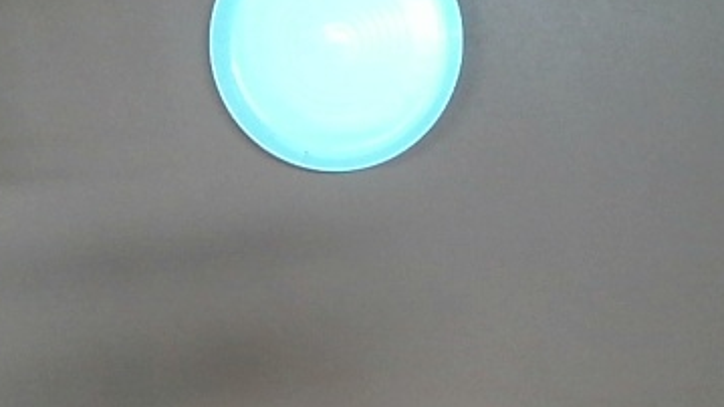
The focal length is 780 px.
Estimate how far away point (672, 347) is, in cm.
62.3
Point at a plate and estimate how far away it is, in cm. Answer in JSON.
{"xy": [335, 35], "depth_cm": 58.4}
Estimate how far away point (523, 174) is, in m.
0.600
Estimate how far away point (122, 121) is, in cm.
60.0
